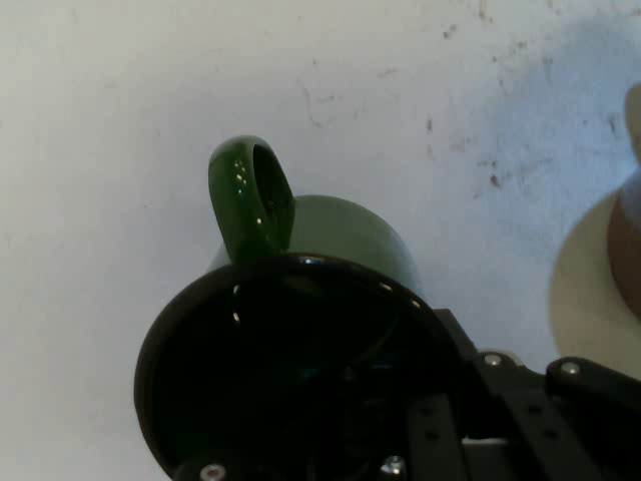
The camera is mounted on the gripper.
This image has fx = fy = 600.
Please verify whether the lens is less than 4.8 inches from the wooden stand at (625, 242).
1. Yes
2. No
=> 2.
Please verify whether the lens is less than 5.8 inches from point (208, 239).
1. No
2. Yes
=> 1.
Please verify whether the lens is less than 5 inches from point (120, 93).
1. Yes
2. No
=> 2.
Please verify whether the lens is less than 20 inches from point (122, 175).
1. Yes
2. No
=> 1.
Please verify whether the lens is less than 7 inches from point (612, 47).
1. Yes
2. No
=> 2.
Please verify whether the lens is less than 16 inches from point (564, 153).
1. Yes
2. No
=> 1.
